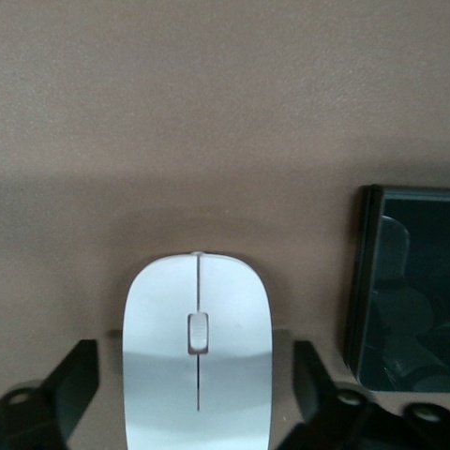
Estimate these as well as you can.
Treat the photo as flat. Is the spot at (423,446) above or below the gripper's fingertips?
below
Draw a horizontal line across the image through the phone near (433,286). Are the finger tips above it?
no
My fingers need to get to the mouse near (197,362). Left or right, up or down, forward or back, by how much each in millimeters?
3 millimeters right / 16 millimeters up / 29 millimeters back
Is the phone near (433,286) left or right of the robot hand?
right
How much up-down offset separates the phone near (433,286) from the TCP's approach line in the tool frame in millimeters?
42 millimeters up
